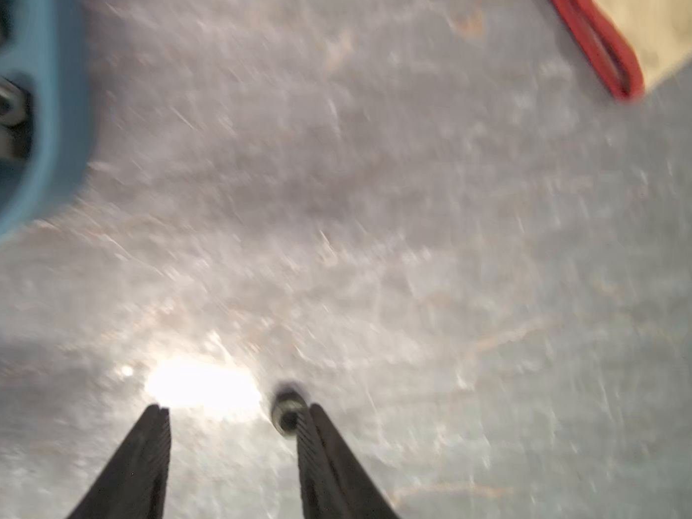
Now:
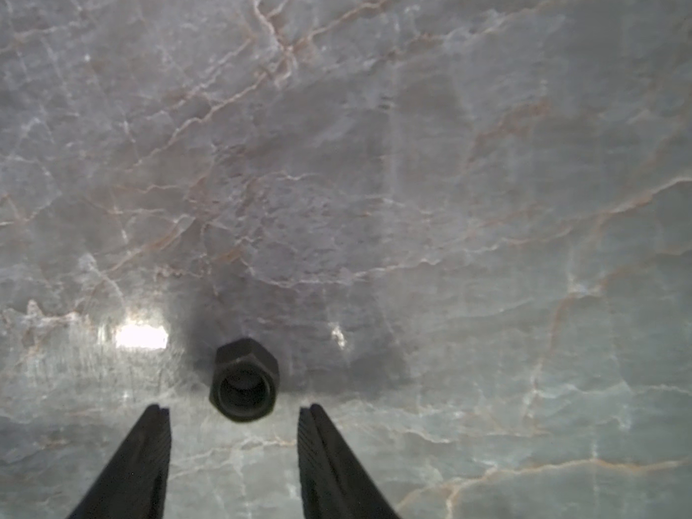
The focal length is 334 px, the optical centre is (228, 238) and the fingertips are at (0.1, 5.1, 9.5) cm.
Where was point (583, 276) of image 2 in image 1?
[465, 378]
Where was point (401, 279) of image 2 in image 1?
[376, 368]
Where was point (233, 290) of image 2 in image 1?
[288, 362]
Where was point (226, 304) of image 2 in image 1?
[284, 369]
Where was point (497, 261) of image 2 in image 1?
[423, 365]
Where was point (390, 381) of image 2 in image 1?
[365, 423]
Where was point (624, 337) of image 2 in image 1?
[484, 413]
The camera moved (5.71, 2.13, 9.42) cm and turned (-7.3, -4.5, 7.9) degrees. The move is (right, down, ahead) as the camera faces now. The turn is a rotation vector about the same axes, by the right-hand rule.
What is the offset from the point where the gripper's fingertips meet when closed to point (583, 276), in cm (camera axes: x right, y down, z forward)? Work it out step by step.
In image 1: (465, 378)
Lens distortion: small
Without the rotation = (465, 378) rotated by (7.3, 4.5, -7.9) degrees = (511, 302)
Disparity in x = 511 - 583 = -72 px
Pixels from centre = 511 - 228 = 283 px
Depth = (focal length · move right - pixels from centre · move ahead) / disparity = (334 · 5.71 - 283 · 9.42) / (-72) = (1907.14 - 2665.86) / (-72) = -758.72 / (-72) = 10.5 cm
Right of the camera = (x - centre x) · depth / focal length = (583 - 228) · 10.5 / 334 = 11.2 cm
Down from the camera = (y - centre y) · depth / focal length = (276 - 238) · 10.5 / 334 = 1.2 cm
Offset = (right, down, depth) - fingertips = (11.2, 1.2, 10.5) - (0.1, 5.1, 9.5) = (11.1, -3.9, 1.0) cm
Between the fingers? no
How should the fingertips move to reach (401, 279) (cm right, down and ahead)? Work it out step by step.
In image 1: (376, 368)
Lens distortion: small, but non-square pixels can throw off triangulation
Depth by eye ≈ 10.4 cm
Right of the camera = (x - centre x) · depth / focal length = (401 - 228) · 10.4 / 334 = 5.4 cm
Down from the camera = (y - centre y) · depth / focal length = (279 - 238) · 10.4 / 334 = 1.3 cm
Offset = (right, down, depth) - fingertips = (5.4, 1.3, 10.4) - (0.1, 5.1, 9.5) = (5.3, -3.8, 0.9) cm
Between the fingers? no
